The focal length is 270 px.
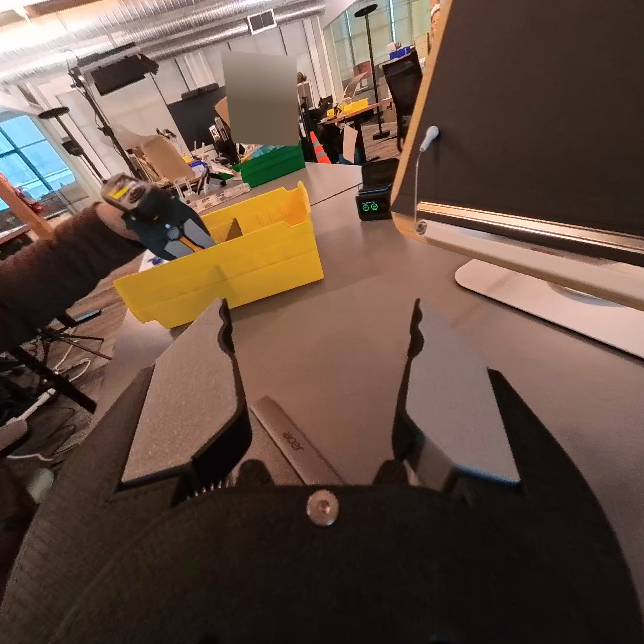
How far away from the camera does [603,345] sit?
0.213 m

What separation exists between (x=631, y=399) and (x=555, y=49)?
0.234 meters

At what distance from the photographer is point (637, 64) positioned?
0.474ft

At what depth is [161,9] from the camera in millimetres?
4428

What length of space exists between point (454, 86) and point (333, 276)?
0.802 feet

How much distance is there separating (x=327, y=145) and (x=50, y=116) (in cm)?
379.3

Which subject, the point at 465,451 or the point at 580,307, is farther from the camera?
the point at 580,307

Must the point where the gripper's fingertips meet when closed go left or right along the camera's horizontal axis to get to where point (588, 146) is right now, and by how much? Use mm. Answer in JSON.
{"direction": "right", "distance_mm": 160}

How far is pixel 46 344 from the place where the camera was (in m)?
1.753

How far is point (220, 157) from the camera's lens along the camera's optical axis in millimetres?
4585

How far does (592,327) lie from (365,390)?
19.4cm

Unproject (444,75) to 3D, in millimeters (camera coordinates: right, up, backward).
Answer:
(109, 219, -240)

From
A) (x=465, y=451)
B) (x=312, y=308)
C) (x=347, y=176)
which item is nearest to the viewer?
(x=465, y=451)

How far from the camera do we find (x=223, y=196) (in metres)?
1.234

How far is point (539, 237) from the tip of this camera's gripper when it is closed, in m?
0.157

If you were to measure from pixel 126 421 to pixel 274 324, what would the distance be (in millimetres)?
293

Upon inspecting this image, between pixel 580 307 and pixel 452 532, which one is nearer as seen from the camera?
pixel 452 532

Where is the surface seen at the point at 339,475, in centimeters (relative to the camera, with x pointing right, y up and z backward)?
(1.3, -11.1, -19.6)

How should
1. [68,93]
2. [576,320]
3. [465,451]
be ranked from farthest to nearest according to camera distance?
[68,93] > [576,320] > [465,451]

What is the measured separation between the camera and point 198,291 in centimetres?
37.5

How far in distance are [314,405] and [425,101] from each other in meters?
0.306

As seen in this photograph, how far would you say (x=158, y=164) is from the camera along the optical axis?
1.589 metres

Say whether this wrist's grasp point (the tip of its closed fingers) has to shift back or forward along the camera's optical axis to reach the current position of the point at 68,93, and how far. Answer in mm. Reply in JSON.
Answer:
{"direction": "forward", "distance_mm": 4545}

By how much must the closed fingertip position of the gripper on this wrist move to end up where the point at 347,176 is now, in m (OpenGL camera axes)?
(0.082, 0.446, -0.704)

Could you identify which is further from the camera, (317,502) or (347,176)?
(347,176)

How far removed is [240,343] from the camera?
0.351 metres

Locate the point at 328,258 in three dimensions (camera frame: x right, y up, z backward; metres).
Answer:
(0.011, 0.108, -0.463)
